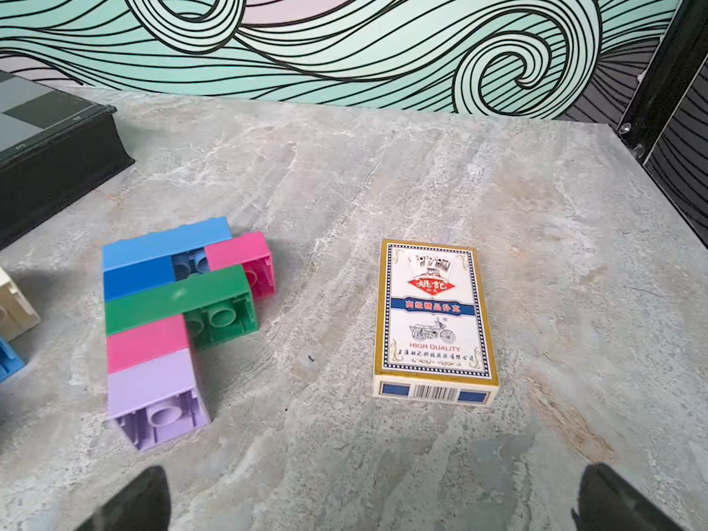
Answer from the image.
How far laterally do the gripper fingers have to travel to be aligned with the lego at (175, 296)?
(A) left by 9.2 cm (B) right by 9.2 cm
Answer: A
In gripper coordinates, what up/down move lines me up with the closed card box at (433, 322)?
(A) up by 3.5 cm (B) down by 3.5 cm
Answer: B
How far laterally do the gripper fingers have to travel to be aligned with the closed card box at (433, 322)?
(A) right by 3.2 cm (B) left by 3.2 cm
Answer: A
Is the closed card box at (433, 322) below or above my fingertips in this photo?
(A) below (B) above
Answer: B
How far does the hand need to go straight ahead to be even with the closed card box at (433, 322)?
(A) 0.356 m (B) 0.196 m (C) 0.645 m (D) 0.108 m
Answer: D
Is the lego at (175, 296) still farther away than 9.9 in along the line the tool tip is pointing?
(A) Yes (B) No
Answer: B
